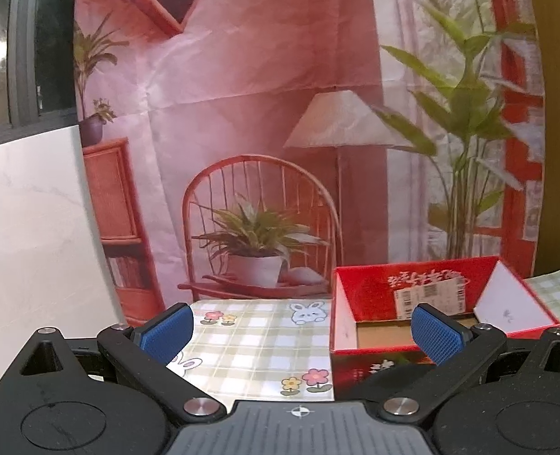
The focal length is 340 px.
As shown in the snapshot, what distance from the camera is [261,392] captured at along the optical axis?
0.503 meters

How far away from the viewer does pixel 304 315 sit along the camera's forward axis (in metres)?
0.702

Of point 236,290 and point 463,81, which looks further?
point 236,290

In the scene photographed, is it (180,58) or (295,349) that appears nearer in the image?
(295,349)

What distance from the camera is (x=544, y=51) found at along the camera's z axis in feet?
1.792

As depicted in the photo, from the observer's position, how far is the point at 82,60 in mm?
842

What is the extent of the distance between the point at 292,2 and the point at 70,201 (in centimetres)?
97.9

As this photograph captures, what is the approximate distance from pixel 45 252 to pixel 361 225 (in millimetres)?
1053

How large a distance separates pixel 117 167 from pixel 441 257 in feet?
3.002

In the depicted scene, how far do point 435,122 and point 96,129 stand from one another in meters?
0.921

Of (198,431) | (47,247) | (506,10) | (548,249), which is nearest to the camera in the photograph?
(198,431)

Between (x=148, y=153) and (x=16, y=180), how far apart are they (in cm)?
54.8

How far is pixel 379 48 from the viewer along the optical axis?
65.8 cm

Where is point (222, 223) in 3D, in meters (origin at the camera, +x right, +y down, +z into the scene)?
(-0.149, -0.010, 0.873)

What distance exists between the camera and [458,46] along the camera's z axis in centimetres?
59.2

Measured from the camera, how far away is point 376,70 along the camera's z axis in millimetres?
679

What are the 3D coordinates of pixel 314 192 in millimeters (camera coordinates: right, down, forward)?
(80, -83, 803)

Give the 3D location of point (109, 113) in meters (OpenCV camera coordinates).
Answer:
(-0.499, -0.326, 0.859)

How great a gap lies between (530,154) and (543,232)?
0.704 feet

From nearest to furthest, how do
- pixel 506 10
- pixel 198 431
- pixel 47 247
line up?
pixel 198 431, pixel 506 10, pixel 47 247

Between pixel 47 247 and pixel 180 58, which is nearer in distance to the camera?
pixel 180 58

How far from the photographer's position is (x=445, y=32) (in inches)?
23.27

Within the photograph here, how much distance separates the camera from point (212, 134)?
82.2 centimetres
